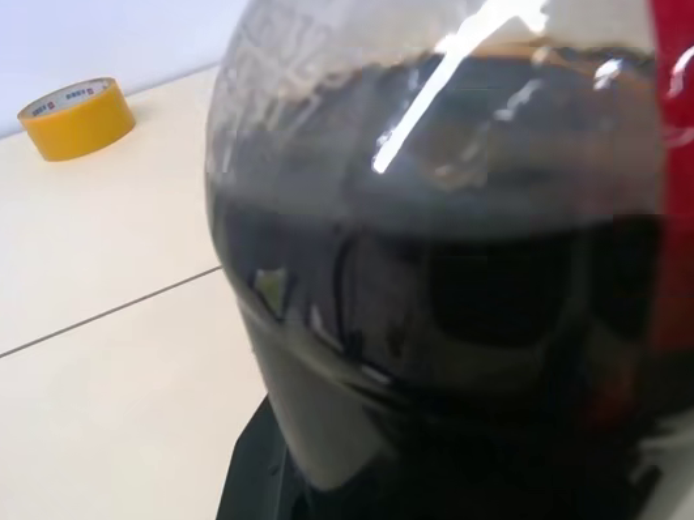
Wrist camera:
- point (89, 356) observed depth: 217 millimeters
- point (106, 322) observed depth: 233 millimeters
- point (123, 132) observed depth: 429 millimeters
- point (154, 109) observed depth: 465 millimeters
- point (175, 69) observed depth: 521 millimeters
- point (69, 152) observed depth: 411 millimeters
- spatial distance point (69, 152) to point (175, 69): 159 millimeters
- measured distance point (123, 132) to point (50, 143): 54 millimeters
